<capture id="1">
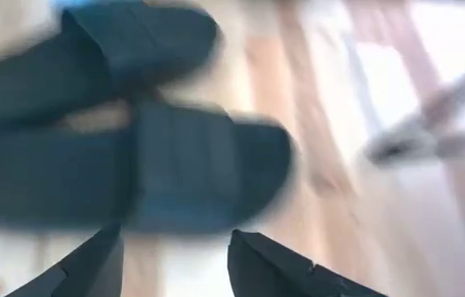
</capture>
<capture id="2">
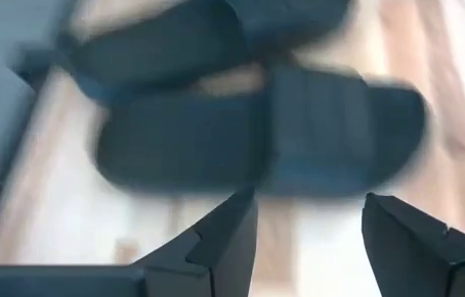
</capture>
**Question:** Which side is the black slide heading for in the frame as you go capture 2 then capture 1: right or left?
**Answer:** left

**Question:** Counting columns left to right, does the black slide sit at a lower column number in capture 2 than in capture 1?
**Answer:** no

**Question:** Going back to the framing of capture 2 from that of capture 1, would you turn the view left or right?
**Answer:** left

